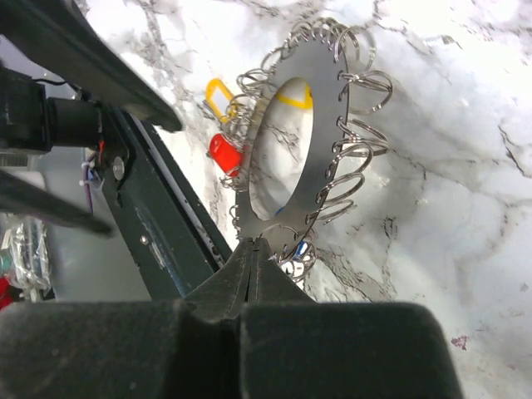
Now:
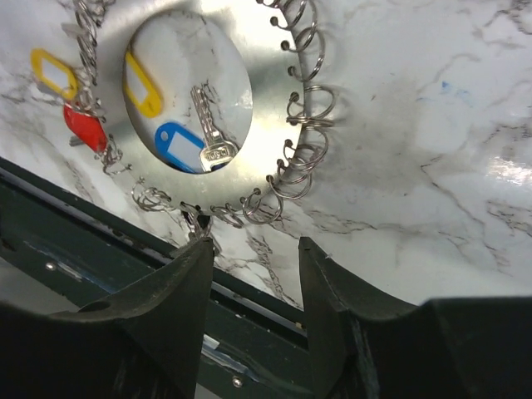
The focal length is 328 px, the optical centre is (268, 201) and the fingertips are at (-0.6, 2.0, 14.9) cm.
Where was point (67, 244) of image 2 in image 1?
[169, 234]
